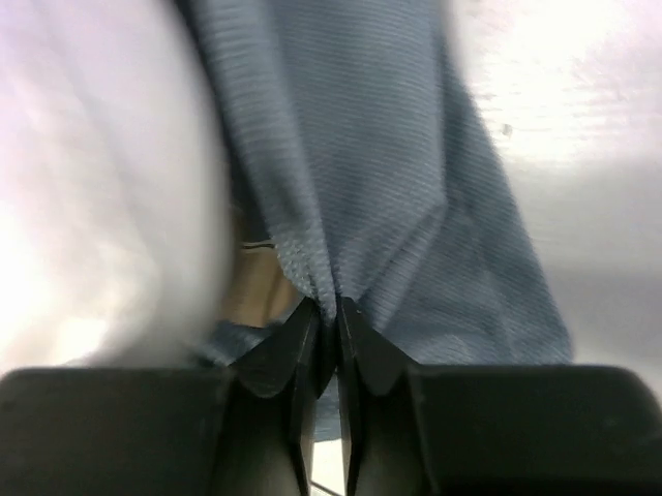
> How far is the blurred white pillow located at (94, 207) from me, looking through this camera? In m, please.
~0.152 m
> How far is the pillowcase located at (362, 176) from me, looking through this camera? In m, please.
~0.132 m
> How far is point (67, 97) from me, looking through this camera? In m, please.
~0.138 m
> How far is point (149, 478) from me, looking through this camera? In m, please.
~0.032 m
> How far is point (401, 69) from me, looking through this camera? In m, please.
~0.123 m
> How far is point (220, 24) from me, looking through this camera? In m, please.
~0.117 m
